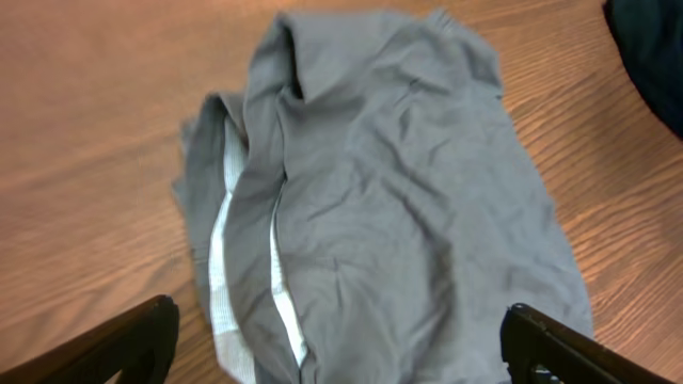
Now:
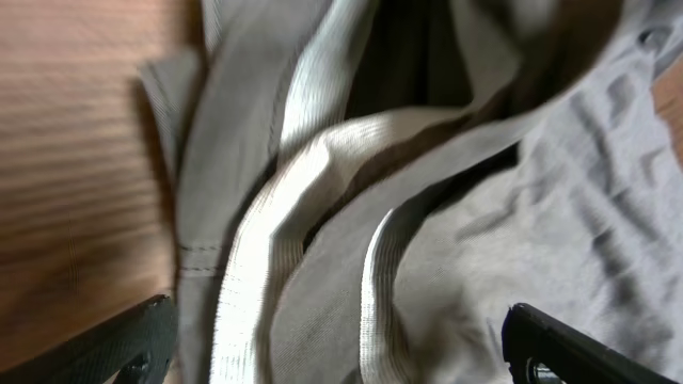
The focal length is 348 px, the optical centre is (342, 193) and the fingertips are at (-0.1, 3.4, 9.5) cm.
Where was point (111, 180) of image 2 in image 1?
[170, 230]
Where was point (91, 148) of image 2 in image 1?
[161, 219]
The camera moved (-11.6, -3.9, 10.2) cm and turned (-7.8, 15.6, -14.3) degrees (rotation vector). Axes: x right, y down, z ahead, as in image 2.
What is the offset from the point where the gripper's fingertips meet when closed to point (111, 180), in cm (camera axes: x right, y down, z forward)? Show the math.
Same point in image 1: (170, 230)
Lens distortion: small
Without the rotation = (170, 230) rotated by (7.8, -15.6, 14.3) degrees = (31, 119)
Disparity in x = 31 - 111 = -80 px
Pixels from centre = 31 - 342 = -311 px
Depth = (focal length × move right - pixels from centre × move ahead) / disparity = (348 × (-11.6) - (-311) × 10.2) / (-80) = (-4036.8 - (-3172.2)) / (-80) = -864.6 / (-80) = 10.8 cm
Right of the camera = (x - centre x) × depth / focal length = (111 - 342) × 10.8 / 348 = -7.2 cm
Down from the camera = (y - centre y) × depth / focal length = (180 - 193) × 10.8 / 348 = -0.4 cm
From the fingertips = (right, down, depth) - fingertips = (-7.2, -0.4, 10.8) - (-0.1, 3.4, 9.5) = (-7.1, -3.8, 1.3) cm
Between the fingers? no
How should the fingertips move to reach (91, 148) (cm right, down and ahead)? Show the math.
Same point in image 1: (161, 219)
Lens distortion: small
Without the rotation = (161, 219) rotated by (7.8, -15.6, 14.3) degrees = (20, 103)
Disparity in x = 20 - 91 = -71 px
Pixels from centre = 20 - 342 = -322 px
Depth = (focal length × move right - pixels from centre × move ahead) / disparity = (348 × (-11.6) - (-322) × 10.2) / (-71) = (-4036.8 - (-3284.4)) / (-71) = -752.4 / (-71) = 10.6 cm
Right of the camera = (x - centre x) × depth / focal length = (91 - 342) × 10.6 / 348 = -7.6 cm
Down from the camera = (y - centre y) × depth / focal length = (148 - 193) × 10.6 / 348 = -1.4 cm
From the fingertips = (right, down, depth) - fingertips = (-7.6, -1.4, 10.6) - (-0.1, 3.4, 9.5) = (-7.5, -4.8, 1.1) cm
Between the fingers? no
